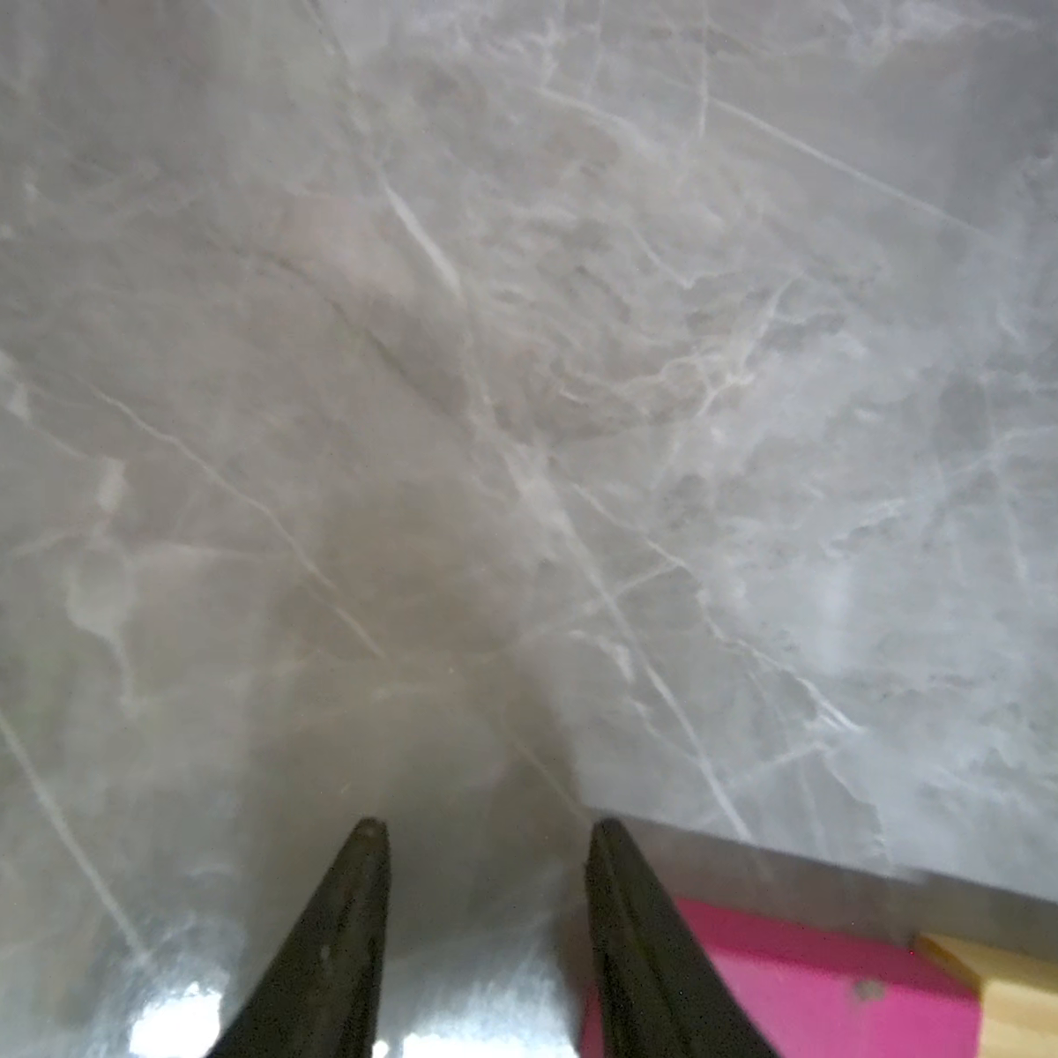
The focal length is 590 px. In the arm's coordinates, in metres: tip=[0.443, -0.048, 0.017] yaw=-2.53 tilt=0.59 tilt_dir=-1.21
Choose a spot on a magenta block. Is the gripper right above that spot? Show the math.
Magenta block: at (841, 997)
Going straight down, the gripper lands at: (483, 843)
Offset right in the picture: about 0.056 m
Offset up in the picture: about -0.022 m
Picture right, in the arm's axes = (cos(yaw), sin(yaw)) = (cos(-2.53), sin(-2.53)) = (-0.819, -0.574)
Picture up, in the arm's axes = (-sin(yaw), cos(yaw)) = (0.574, -0.819)
Move = offset right * picture right + offset up * picture up = 0.056 * (-0.819, -0.574) + (-0.022) * (0.574, -0.819) = (-0.058, -0.014) m
New position = tip + move = (0.443, -0.048) + (-0.058, -0.014) = (0.385, -0.062) m
Length of the move = sqrt((-0.058)^2 + (-0.014)^2) = 0.060 m
Lined up (within 0.02 m)? 0.060 >= 0.02, so no
